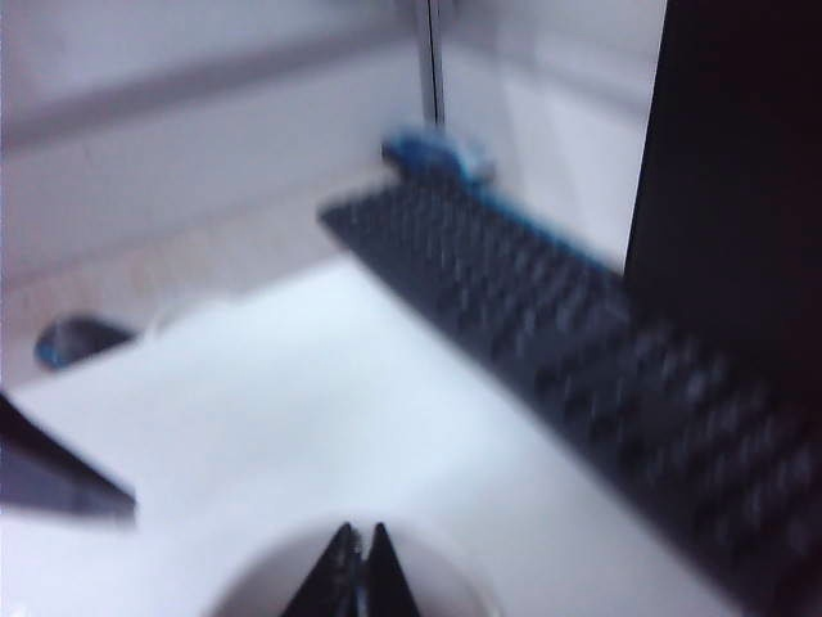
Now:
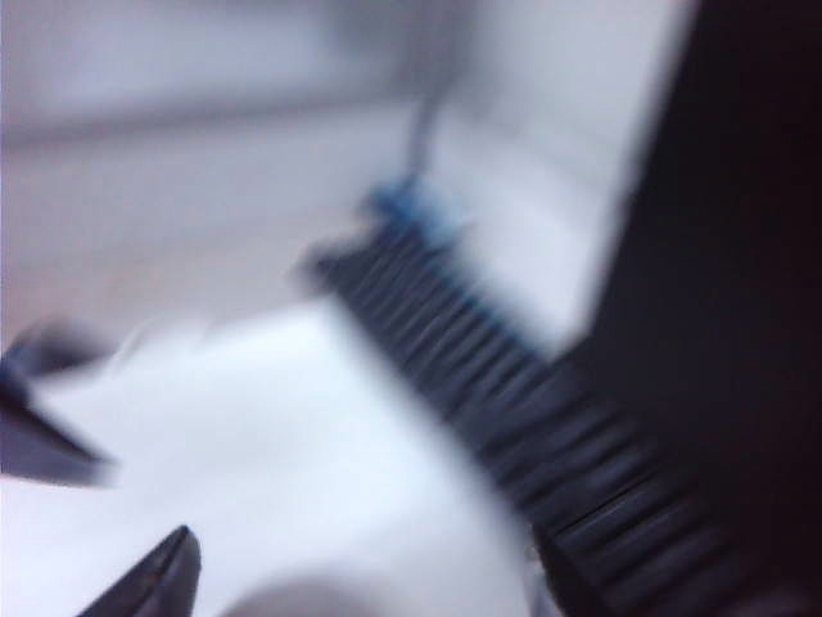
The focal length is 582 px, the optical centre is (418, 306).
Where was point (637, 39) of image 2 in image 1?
out of view
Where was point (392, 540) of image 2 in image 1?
[447, 497]
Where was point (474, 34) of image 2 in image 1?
out of view
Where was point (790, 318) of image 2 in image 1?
out of view
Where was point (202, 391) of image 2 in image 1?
[226, 366]
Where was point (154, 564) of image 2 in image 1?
on the gripper
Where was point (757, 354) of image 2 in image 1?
out of view
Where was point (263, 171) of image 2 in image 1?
[266, 135]
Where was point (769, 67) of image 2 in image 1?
out of view
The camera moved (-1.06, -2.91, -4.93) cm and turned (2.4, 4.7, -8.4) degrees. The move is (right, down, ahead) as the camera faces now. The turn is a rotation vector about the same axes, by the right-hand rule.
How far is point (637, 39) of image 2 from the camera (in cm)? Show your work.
Same point in image 1: out of view, so can't triangulate
Depth: about 45.2 cm
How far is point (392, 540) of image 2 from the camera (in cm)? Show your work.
Same point in image 1: (447, 497)
Lens distortion: small
Without the rotation = (447, 497) rotated by (-2.4, -4.7, 8.4) degrees = (369, 523)
Shift in x = 369 - 392 = -23 px
Pixels from centre = 369 - 418 = -49 px
Depth = (focal length * move right - pixels from centre * move ahead) / shift = (582 * (-1.06) - (-49) * (-4.93)) / (-23) = (-616.92 - 241.57) / (-23) = -858.49 / (-23) = 37.3 cm
